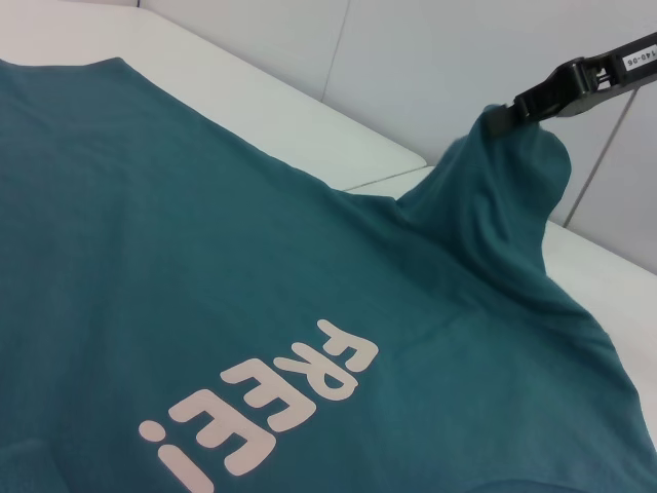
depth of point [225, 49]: 100 cm
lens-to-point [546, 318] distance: 52 cm
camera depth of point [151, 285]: 41 cm
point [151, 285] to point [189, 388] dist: 10 cm
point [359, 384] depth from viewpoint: 39 cm
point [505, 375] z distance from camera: 44 cm
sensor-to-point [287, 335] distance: 41 cm
